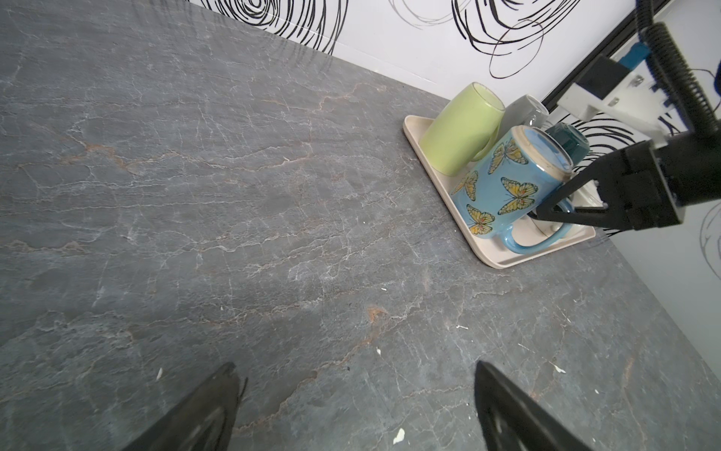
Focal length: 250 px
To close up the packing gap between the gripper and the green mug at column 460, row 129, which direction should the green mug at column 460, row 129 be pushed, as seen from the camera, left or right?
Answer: left
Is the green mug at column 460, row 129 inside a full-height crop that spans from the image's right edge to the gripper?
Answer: yes
